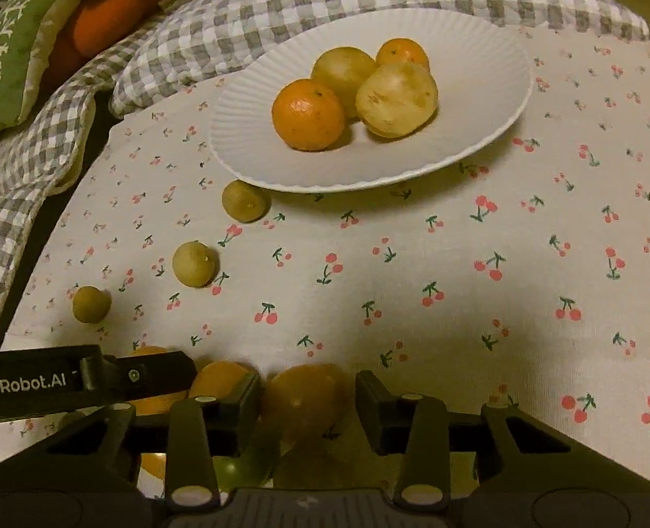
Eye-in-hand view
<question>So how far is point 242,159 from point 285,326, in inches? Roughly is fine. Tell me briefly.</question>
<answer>Going straight from point 242,159 to point 285,326 covers 4 inches.</answer>
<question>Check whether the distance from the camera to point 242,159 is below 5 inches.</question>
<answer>no</answer>
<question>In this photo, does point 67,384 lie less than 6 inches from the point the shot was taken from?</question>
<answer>yes</answer>
